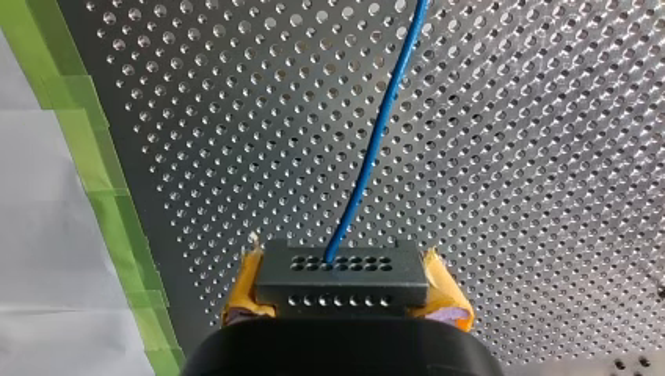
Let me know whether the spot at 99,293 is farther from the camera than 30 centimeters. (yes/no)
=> Yes
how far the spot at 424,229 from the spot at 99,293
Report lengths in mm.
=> 356 millimeters
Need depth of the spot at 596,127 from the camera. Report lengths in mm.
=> 416 millimeters
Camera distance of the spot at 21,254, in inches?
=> 19.4 inches
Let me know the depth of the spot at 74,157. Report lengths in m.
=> 0.423 meters
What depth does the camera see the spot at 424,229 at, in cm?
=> 47.3 centimeters
